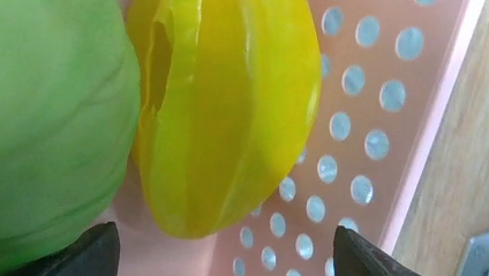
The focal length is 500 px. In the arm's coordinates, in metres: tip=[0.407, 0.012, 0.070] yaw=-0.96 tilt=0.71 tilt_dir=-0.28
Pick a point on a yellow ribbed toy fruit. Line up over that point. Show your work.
Yellow ribbed toy fruit: pixel (219, 20)
Spot straight below the gripper: (209, 221)
Error right in the picture ≈ 0.005 m
Error up in the picture ≈ 0.061 m
Picture right, in the arm's axes = (cos(yaw), sin(yaw)) = (cos(-0.96), sin(-0.96)) = (0.574, -0.819)
Picture up, in the arm's axes = (-sin(yaw), cos(yaw)) = (0.819, 0.574)
Move = error right * picture right + error up * picture up = 0.005 * (0.574, -0.819) + 0.061 * (0.819, 0.574) = (0.053, 0.031) m
New position = tip + move = (0.407, 0.012) + (0.053, 0.031) = (0.460, 0.043) m
Distance to move = sqrt(0.053^2 + 0.031^2) = 0.061 m
Lined up before moving (within 0.02 m)? 0.061 >= 0.02, so no
